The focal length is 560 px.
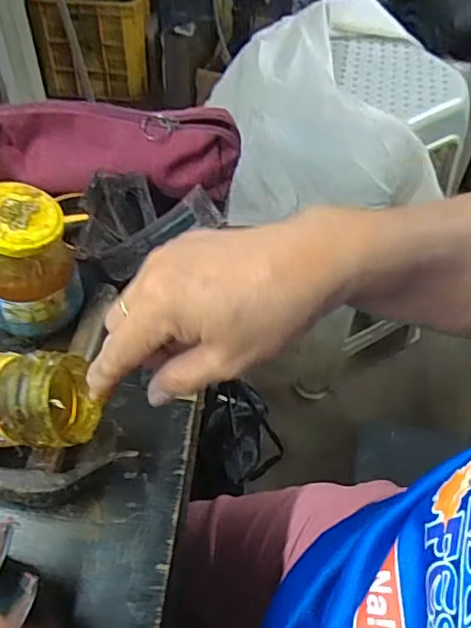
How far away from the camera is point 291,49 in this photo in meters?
1.01

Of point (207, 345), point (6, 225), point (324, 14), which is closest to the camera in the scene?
point (207, 345)

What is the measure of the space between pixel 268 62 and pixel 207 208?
1.979 ft

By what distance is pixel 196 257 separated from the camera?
0.27m

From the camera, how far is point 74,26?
1.95 meters

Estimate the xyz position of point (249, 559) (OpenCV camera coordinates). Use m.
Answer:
(0.012, 0.215, 0.458)

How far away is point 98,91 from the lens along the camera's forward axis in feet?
6.90

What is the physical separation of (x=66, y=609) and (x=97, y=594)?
19 millimetres

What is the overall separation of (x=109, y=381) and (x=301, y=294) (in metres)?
0.11

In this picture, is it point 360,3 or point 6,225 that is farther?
point 360,3

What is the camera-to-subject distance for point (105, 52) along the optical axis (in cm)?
203.3

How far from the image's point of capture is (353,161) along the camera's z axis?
0.95 meters

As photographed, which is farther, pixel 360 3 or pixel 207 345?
pixel 360 3

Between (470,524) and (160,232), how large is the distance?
0.35 metres

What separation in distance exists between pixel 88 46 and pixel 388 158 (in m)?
1.39

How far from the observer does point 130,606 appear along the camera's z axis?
30.2cm

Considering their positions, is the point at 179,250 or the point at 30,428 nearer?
the point at 179,250

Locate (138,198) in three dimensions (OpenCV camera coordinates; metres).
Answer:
(-0.085, -0.092, 0.513)

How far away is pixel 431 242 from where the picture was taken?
30.0 cm

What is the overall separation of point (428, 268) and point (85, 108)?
35.3cm

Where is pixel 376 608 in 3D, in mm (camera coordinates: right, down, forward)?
(65, 135, 239)

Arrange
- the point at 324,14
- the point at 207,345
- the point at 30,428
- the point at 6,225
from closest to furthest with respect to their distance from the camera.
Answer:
the point at 207,345 < the point at 30,428 < the point at 6,225 < the point at 324,14

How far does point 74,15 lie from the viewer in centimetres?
195.2
